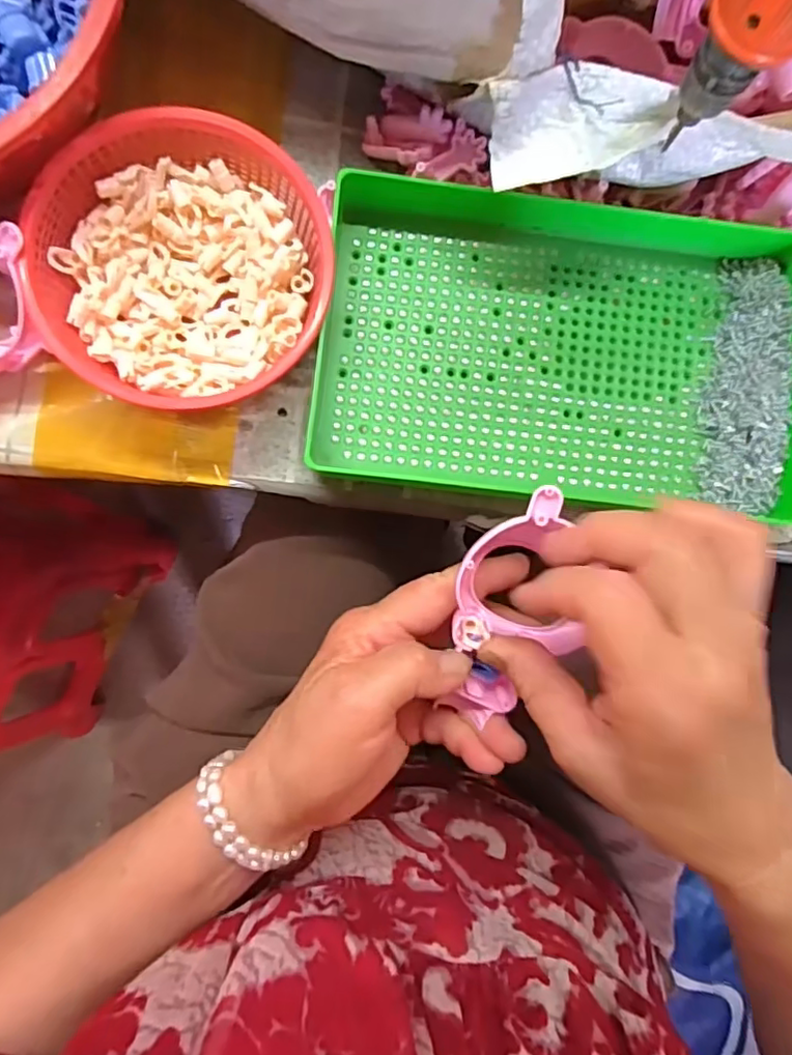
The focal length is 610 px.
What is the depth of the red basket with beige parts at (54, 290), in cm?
29.8
